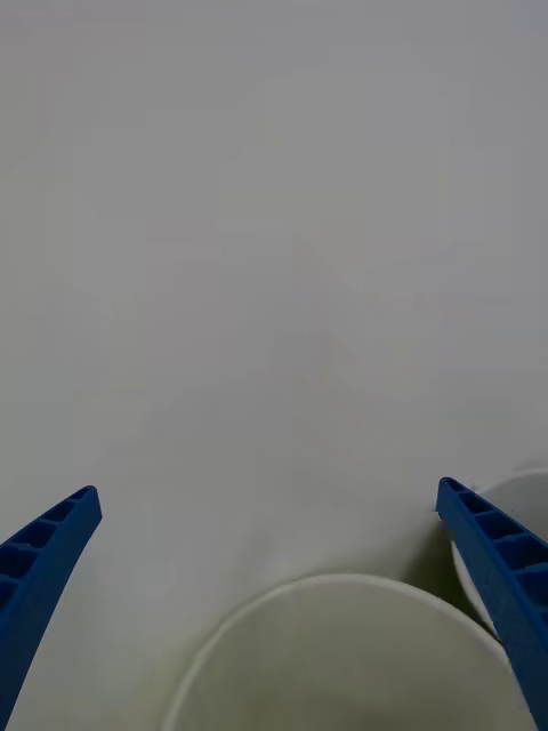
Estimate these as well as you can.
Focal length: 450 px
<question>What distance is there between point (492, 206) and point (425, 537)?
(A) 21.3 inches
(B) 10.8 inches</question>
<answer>(B)</answer>
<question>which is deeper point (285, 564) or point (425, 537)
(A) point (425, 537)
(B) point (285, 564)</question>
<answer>(A)</answer>
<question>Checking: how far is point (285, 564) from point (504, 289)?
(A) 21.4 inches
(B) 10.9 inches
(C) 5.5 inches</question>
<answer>(B)</answer>
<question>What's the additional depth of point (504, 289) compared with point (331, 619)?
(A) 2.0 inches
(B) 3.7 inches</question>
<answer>(A)</answer>
